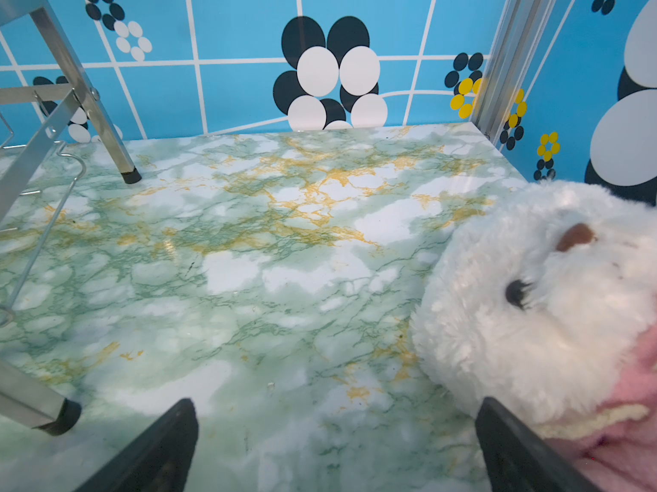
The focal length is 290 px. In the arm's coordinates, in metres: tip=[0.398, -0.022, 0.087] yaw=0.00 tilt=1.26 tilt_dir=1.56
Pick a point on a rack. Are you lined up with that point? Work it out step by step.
Rack: at (9, 389)
Where the gripper would land if it went straight down: (326, 467)
Offset right in the picture ~ -0.141 m
Offset up in the picture ~ 0.017 m
Picture right, in the arm's axes = (cos(yaw), sin(yaw)) = (cos(0.00), sin(0.00)) = (1.000, 0.000)
Picture up, in the arm's axes = (-sin(yaw), cos(yaw)) = (0.000, 1.000)
Move = offset right * picture right + offset up * picture up = -0.141 * (1.000, 0.000) + 0.017 * (0.000, 1.000) = (-0.141, 0.017) m
Goal = tip + move = (0.398, -0.022) + (-0.141, 0.017) = (0.257, -0.005) m
Length of the move = sqrt((-0.141)**2 + 0.017**2) = 0.142 m
Lined up (within 0.02 m)? 0.142 >= 0.02, so no
